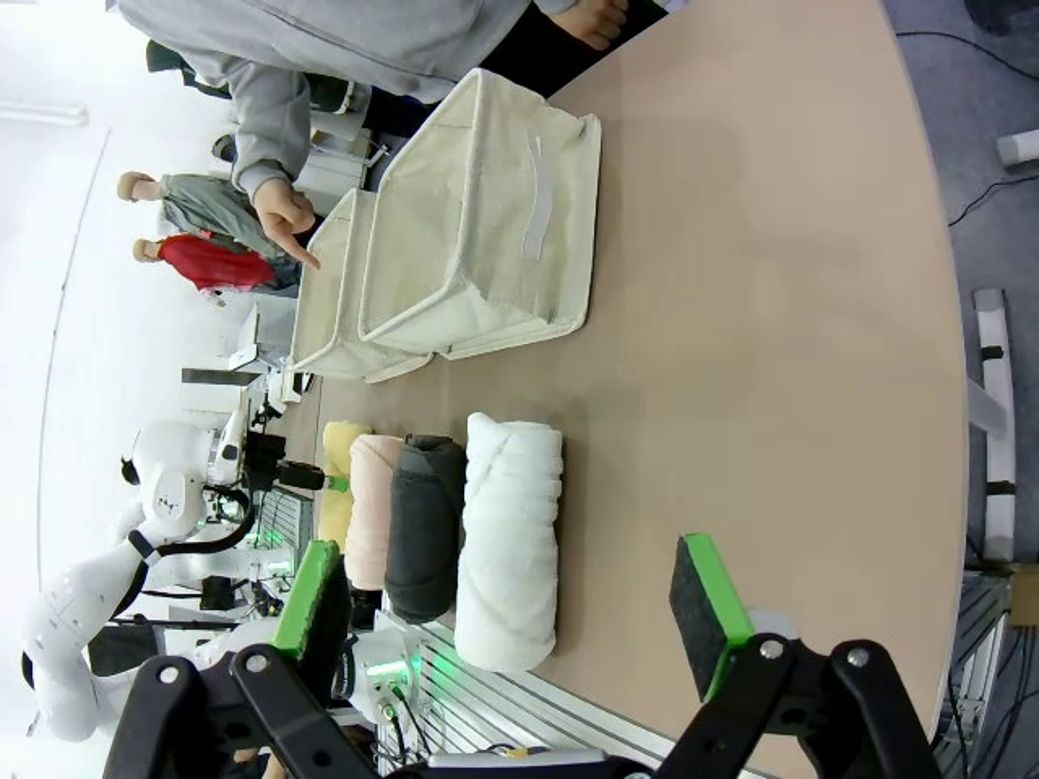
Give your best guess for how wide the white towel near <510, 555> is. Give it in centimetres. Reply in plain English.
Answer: Roughly 7.4 centimeters.
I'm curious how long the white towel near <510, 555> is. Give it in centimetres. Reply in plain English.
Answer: 20.9 centimeters.
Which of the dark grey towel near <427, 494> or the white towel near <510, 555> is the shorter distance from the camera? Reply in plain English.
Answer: The white towel is the nearer one.
